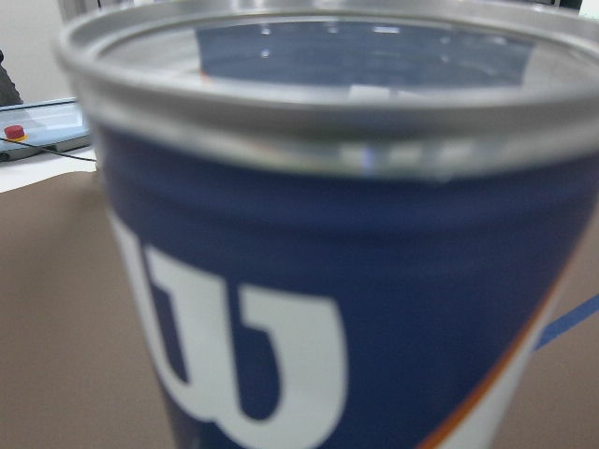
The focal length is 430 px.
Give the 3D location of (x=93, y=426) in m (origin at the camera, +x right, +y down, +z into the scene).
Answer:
(-0.113, 0.109, 0.237)

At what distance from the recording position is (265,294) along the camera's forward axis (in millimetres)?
145

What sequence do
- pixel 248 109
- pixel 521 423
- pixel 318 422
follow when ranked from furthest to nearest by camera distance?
pixel 521 423 → pixel 248 109 → pixel 318 422

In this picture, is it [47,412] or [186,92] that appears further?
[47,412]

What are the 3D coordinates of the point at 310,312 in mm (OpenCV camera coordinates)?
(4, 28, 143)

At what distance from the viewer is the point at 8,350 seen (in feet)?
0.92

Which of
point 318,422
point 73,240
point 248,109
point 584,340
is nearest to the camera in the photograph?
point 318,422

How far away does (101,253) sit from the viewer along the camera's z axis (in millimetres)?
364

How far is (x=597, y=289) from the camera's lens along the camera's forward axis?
1.081 ft

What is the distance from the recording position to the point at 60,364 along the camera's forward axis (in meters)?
0.27

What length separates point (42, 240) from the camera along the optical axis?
37.9 centimetres

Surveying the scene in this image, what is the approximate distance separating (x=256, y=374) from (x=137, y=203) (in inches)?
3.70

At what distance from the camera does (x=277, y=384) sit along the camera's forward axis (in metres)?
0.14

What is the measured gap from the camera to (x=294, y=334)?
141 millimetres

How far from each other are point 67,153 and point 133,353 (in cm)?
59.9

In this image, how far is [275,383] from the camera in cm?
13.8

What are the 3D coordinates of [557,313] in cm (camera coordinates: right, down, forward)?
(18.3, 6.2, 30.8)

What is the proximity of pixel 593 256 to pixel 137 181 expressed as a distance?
0.36 m

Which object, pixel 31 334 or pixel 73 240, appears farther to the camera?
pixel 73 240

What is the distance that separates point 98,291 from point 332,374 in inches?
9.73

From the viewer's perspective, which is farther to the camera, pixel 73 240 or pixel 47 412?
pixel 73 240

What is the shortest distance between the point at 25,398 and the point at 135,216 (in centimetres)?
14.9

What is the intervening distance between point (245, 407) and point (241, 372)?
0.01m
